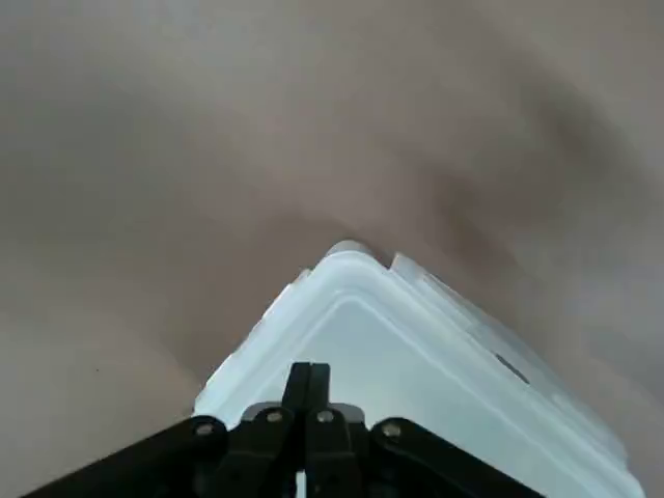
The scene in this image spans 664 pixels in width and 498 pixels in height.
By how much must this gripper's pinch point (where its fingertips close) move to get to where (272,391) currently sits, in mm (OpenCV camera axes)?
(-25, 23, 59)

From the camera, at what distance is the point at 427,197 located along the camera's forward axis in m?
0.296

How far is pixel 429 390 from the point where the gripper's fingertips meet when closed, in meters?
0.060

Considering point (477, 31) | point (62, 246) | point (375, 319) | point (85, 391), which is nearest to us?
point (375, 319)

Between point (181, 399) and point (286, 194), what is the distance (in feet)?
0.631

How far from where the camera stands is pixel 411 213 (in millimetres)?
299

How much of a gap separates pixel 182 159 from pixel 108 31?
102 millimetres

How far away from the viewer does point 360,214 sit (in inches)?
11.82

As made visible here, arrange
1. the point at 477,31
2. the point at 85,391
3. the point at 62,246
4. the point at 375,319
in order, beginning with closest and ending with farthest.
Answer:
the point at 375,319, the point at 477,31, the point at 62,246, the point at 85,391

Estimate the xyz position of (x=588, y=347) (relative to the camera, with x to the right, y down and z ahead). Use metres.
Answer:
(0.198, 0.072, 0.310)

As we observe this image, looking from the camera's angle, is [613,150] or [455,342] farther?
[613,150]

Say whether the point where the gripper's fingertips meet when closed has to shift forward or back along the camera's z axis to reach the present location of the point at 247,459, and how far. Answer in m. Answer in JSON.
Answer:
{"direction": "back", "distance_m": 0.071}

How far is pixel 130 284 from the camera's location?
31.8 centimetres

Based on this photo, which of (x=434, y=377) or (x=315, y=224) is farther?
(x=315, y=224)

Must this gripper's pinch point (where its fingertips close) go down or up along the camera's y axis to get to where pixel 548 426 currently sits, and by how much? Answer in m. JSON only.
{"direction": "down", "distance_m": 0.033}

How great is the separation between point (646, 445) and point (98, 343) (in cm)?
45.2

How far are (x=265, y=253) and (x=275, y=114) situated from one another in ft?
0.337

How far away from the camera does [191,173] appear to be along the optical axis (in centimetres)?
30.1

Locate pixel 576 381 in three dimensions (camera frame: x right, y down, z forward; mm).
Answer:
(191, 100, 315)

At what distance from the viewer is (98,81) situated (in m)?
0.292

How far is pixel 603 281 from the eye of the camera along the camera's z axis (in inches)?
11.84

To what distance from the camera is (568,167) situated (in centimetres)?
28.8

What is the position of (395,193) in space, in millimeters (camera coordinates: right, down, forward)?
(46, -45, 297)

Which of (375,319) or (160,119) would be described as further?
(160,119)

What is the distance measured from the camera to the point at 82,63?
291mm

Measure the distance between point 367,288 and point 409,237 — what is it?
12.4cm
